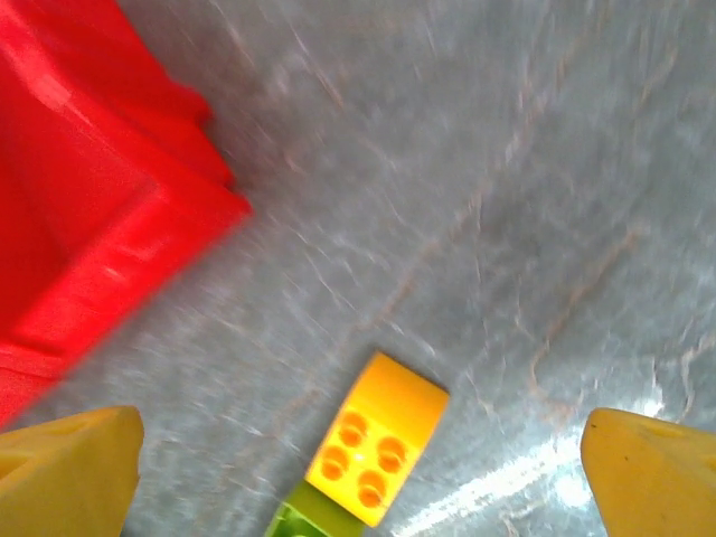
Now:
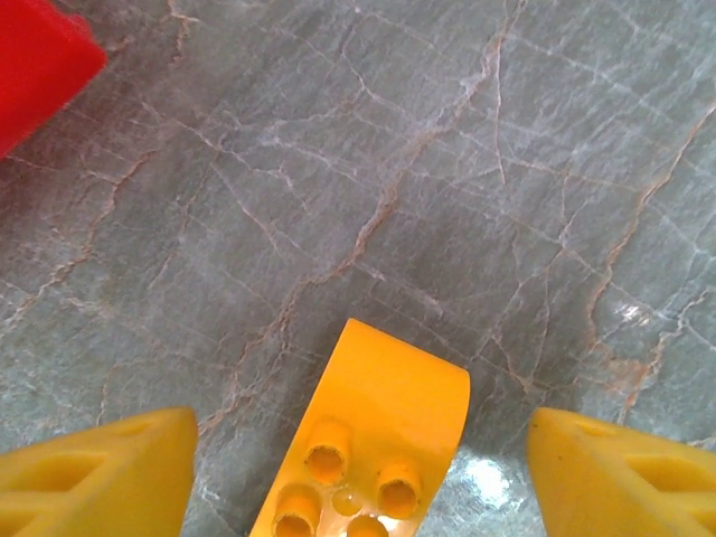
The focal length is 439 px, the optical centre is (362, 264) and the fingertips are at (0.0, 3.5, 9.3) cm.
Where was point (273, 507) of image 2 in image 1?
[322, 455]
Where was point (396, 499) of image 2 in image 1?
[389, 462]
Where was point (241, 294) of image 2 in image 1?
[316, 330]
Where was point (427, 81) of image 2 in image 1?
[433, 211]
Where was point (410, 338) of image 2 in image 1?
[415, 369]
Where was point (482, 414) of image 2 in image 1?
[458, 423]
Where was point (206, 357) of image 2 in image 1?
[295, 364]
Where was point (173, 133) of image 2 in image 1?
[285, 233]
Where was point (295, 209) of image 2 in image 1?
[351, 283]
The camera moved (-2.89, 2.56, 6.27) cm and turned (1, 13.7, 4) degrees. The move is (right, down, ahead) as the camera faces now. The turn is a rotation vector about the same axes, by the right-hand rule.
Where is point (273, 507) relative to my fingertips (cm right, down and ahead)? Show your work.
Same point in image 1: (322, 455)
Lens distortion: small
Without the rotation = (322, 455) rotated by (-1, -13.7, -4) degrees = (226, 480)
Disparity in x = 226 − 273 = -47 px
Pixels from centre = 226 − 362 = -136 px
Depth = (focal length × move right − pixels from centre × move ahead) ÷ disparity = (439 × (-2.89) − (-136) × 6.27) ÷ (-47) = (-1268.71 − (-852.72)) ÷ (-47) = -415.99 ÷ (-47) = 8.9 cm
Right of the camera = (x − centre x) × depth ÷ focal length = (273 − 362) × 8.9 ÷ 439 = -1.8 cm
Down from the camera = (y − centre y) × depth ÷ focal length = (507 − 264) × 8.9 ÷ 439 = 4.9 cm
Offset = (right, down, depth) − fingertips = (-1.8, 4.9, 8.9) − (0.0, 3.5, 9.3) = (-1.8, 1.4, -0.4) cm
Between the fingers? maybe
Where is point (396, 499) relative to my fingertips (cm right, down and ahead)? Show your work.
Same point in image 1: (389, 462)
Lens distortion: small
Without the rotation = (389, 462) rotated by (-1, -13.7, -4) degrees = (297, 475)
Disparity in x = 297 − 396 = -99 px
Pixels from centre = 297 − 362 = -65 px
Depth = (focal length × move right − pixels from centre × move ahead) ÷ disparity = (439 × (-2.89) − (-65) × 6.27) ÷ (-99) = (-1268.71 − (-407.55)) ÷ (-99) = -861.16 ÷ (-99) = 8.7 cm
Right of the camera = (x − centre x) × depth ÷ focal length = (396 − 362) × 8.7 ÷ 439 = 0.7 cm
Down from the camera = (y − centre y) × depth ÷ focal length = (499 − 264) × 8.7 ÷ 439 = 4.7 cm
Offset = (right, down, depth) − fingertips = (0.7, 4.7, 8.7) − (0.0, 3.5, 9.3) = (0.7, 1.2, -0.6) cm
Between the fingers? yes
